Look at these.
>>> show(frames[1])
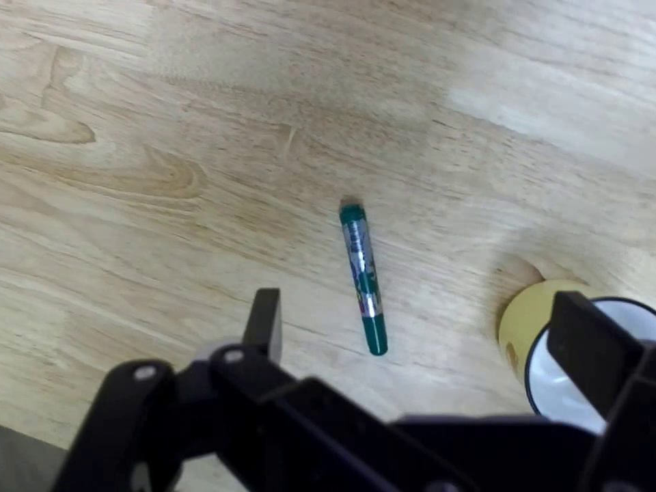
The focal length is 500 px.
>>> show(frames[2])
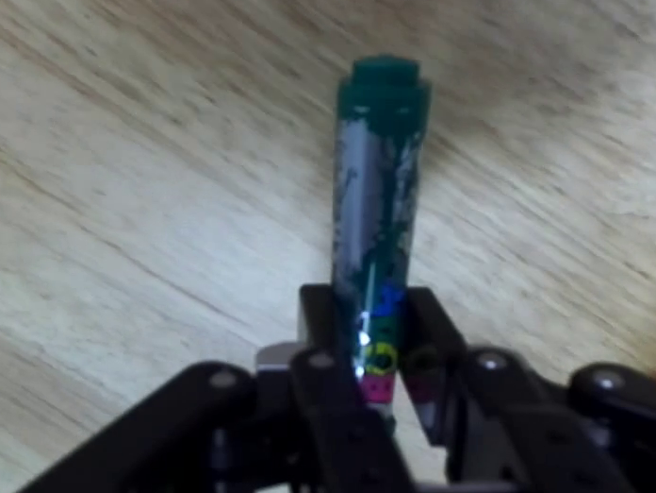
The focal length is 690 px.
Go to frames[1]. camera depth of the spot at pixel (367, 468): 7 cm
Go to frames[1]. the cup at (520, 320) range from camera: 35 cm
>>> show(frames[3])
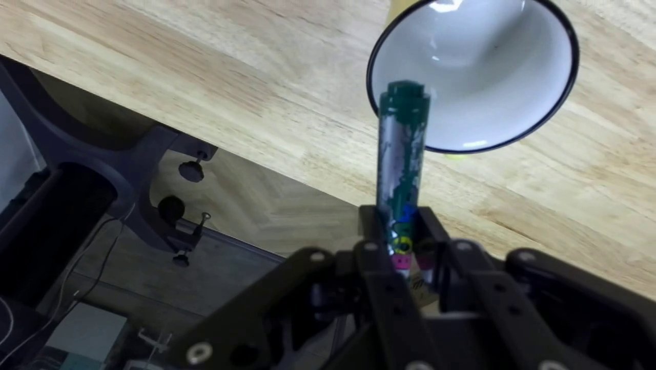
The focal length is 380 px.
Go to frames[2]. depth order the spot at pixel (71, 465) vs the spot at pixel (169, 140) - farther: the spot at pixel (169, 140)
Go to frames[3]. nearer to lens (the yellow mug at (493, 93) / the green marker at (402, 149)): the green marker
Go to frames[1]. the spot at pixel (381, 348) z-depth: 39 cm
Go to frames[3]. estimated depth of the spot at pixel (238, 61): 31 cm
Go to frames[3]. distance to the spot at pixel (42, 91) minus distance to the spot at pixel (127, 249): -119 cm
